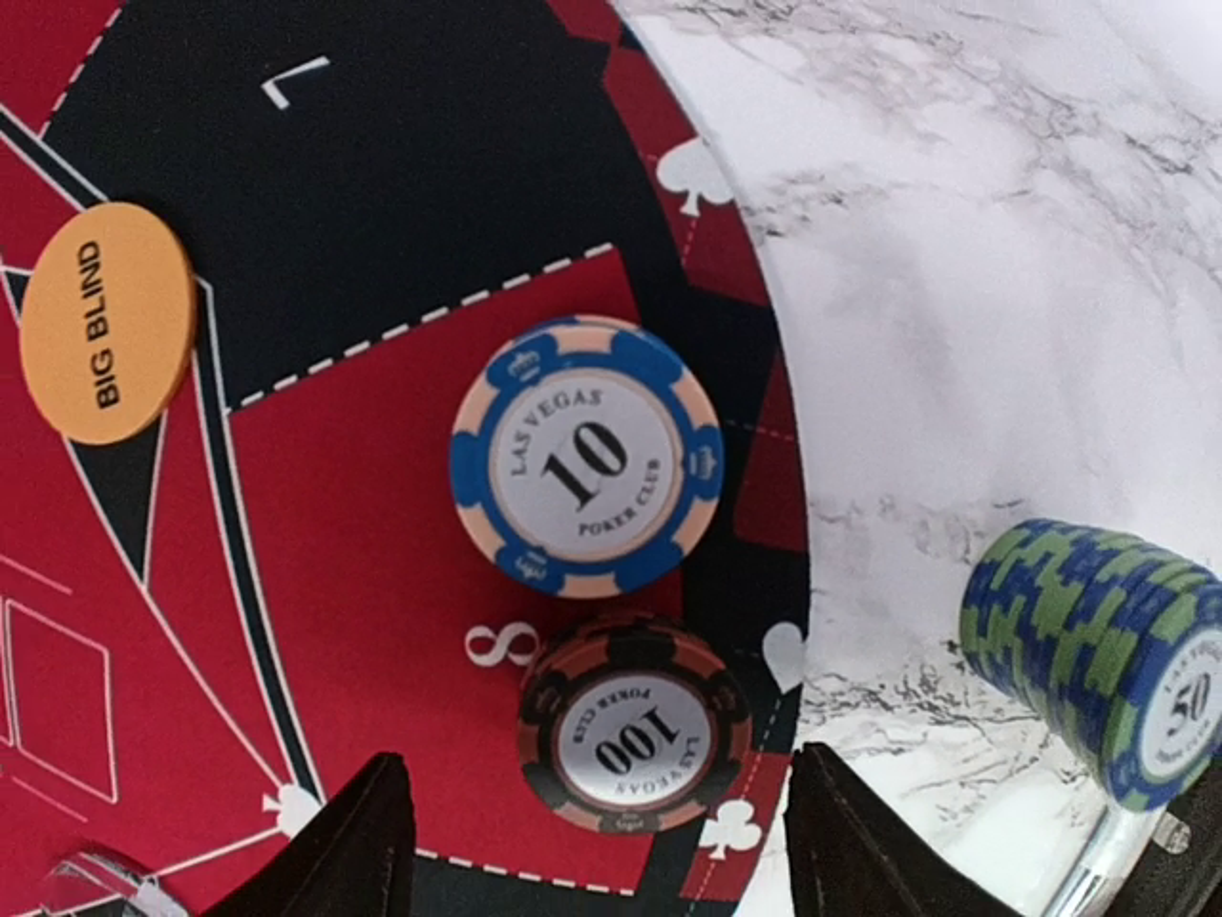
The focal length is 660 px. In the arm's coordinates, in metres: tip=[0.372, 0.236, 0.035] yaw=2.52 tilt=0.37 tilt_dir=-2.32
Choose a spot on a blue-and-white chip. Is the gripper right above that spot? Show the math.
Blue-and-white chip: pixel (587, 453)
Where the gripper would land: (599, 758)
Offset right in the image ≈ -0.001 m
Offset up in the image ≈ 0.052 m
Image right, in the arm's axes = (cos(yaw), sin(yaw)) = (cos(2.52), sin(2.52)) = (-0.813, 0.582)
Image up, in the arm's axes = (-sin(yaw), cos(yaw)) = (-0.582, -0.813)
Move = offset right × image right + offset up × image up = -0.001 × (-0.813, 0.582) + 0.052 × (-0.582, -0.813) = (-0.029, -0.043) m
Target = tip + move = (0.372, 0.236) + (-0.029, -0.043) = (0.343, 0.193) m
Length of the move = √((-0.029)² + (-0.043)²) = 0.052 m
Lined up (within 0.02 m)? 0.052 ≥ 0.02, so no
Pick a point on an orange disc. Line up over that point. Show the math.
Orange disc: pixel (107, 314)
Where the gripper would land: (599, 758)
Offset right in the image ≈ -0.096 m
Offset up in the image ≈ 0.080 m
Image right, in the arm's axes = (cos(yaw), sin(yaw)) = (cos(2.52), sin(2.52)) = (-0.813, 0.582)
Image up, in the arm's axes = (-sin(yaw), cos(yaw)) = (-0.582, -0.813)
Move = offset right × image right + offset up × image up = -0.096 × (-0.813, 0.582) + 0.080 × (-0.582, -0.813) = (0.031, -0.121) m
Target = tip + move = (0.372, 0.236) + (0.031, -0.121) = (0.403, 0.115) m
Length of the move = √(0.031² + (-0.121)²) = 0.125 m
Lined up to begin with (within 0.02 m)? 0.125 ≥ 0.02, so no
